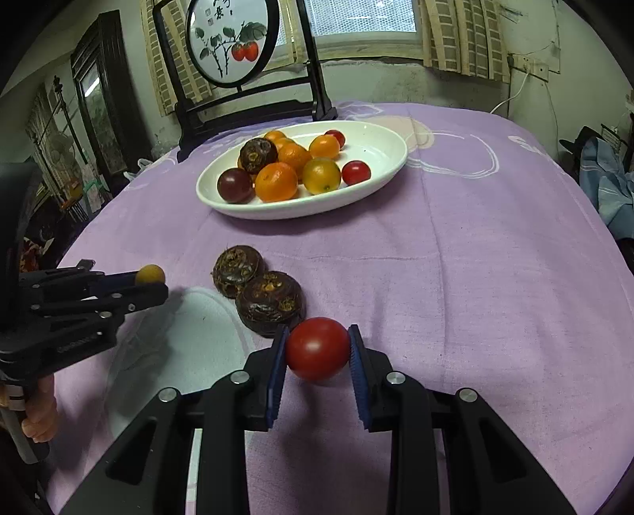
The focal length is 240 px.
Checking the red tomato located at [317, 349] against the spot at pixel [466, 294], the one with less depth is the red tomato located at [317, 349].
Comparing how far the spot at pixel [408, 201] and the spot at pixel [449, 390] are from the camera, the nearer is the spot at pixel [449, 390].
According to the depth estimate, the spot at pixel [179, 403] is 6.0 centimeters from the camera.
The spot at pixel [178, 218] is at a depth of 27.4 centimeters.
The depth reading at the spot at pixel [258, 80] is 86.4 centimeters.
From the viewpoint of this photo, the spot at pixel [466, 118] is 34.5 centimeters away.
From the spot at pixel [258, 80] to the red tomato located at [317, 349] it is 123.3 centimeters.
